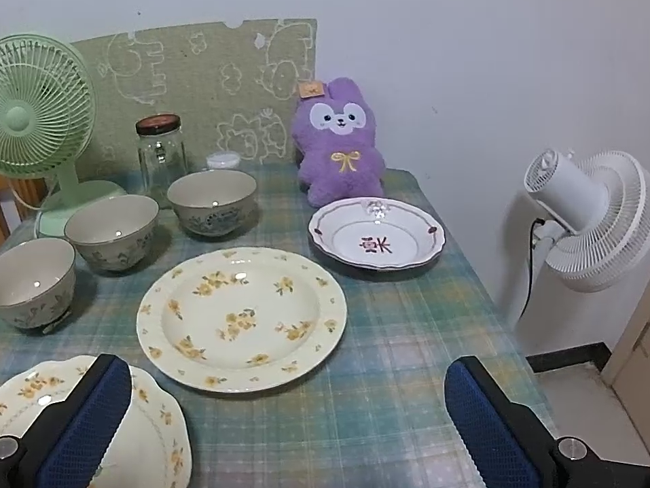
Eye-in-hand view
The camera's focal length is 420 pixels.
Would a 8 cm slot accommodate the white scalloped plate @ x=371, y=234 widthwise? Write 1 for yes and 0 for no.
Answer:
0
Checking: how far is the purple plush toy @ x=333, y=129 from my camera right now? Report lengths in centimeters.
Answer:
62.1 cm or so.
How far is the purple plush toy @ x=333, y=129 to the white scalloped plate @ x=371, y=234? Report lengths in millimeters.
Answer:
approx 178 mm
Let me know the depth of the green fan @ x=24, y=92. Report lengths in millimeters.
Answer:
Its depth is about 440 mm.
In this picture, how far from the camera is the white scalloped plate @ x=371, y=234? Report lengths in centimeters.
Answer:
Depth: 55.8 cm.
